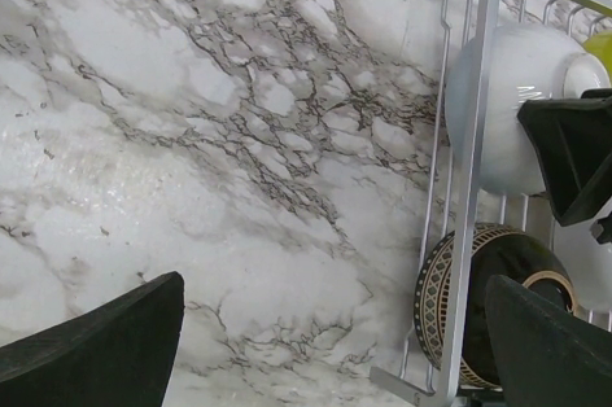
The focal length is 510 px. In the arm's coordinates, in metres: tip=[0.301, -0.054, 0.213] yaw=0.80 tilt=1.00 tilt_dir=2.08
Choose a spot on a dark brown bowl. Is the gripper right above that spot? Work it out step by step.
Dark brown bowl: pixel (503, 249)
Spot straight below the gripper: (223, 268)
Error right in the picture ≈ 0.156 m
Error up in the picture ≈ 0.012 m
Picture right, in the arm's axes = (cos(yaw), sin(yaw)) = (cos(0.80), sin(0.80)) = (0.697, 0.717)
Picture up, in the arm's axes = (-sin(yaw), cos(yaw)) = (-0.717, 0.697)
Move = error right * picture right + error up * picture up = 0.156 * (0.697, 0.717) + 0.012 * (-0.717, 0.697) = (0.100, 0.120) m
Goal = tip + move = (0.301, -0.054) + (0.100, 0.120) = (0.401, 0.066) m
Distance to move = sqrt(0.100^2 + 0.120^2) = 0.156 m
Lined up (within 0.02 m)? 0.156 >= 0.02, so no
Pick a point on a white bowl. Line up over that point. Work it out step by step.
White bowl: pixel (538, 64)
Spot straight below the gripper: (223, 268)
Error right in the picture ≈ 0.165 m
Error up in the picture ≈ 0.123 m
Picture right, in the arm's axes = (cos(yaw), sin(yaw)) = (cos(0.80), sin(0.80)) = (0.697, 0.717)
Picture up, in the arm's axes = (-sin(yaw), cos(yaw)) = (-0.717, 0.697)
Move = error right * picture right + error up * picture up = 0.165 * (0.697, 0.717) + 0.123 * (-0.717, 0.697) = (0.027, 0.204) m
Goal = tip + move = (0.301, -0.054) + (0.027, 0.204) = (0.328, 0.150) m
Distance to move = sqrt(0.027^2 + 0.204^2) = 0.206 m
Lined up before moving (within 0.02 m)? 0.206 >= 0.02, so no
